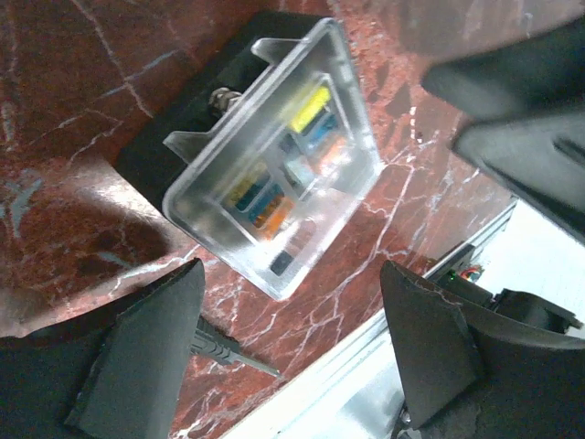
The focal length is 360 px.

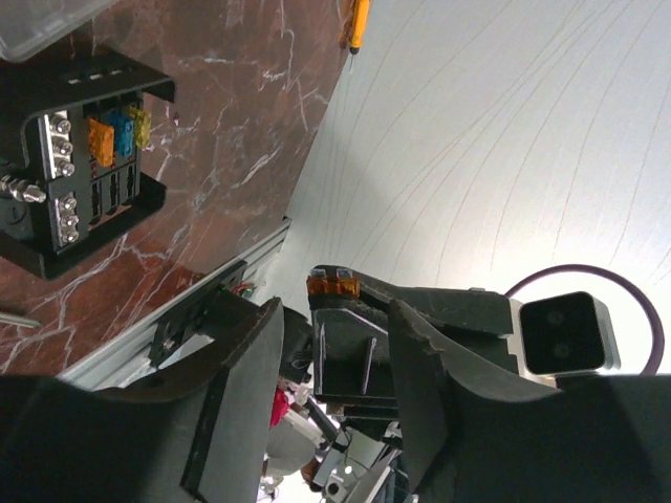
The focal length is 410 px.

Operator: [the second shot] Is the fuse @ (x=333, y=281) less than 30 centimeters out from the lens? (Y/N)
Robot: Y
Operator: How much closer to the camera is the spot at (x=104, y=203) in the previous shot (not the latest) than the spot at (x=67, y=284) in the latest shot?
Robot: 13.1 centimeters
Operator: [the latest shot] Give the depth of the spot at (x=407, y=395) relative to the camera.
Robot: about 10.7 centimeters
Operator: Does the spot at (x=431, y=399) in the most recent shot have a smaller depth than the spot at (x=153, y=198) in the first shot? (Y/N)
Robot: Y
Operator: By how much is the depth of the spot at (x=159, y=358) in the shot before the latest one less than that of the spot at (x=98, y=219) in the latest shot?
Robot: 11.9 centimeters
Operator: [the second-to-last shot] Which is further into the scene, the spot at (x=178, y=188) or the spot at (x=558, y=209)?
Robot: the spot at (x=558, y=209)
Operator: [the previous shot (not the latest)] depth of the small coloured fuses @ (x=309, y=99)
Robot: about 12.3 centimeters
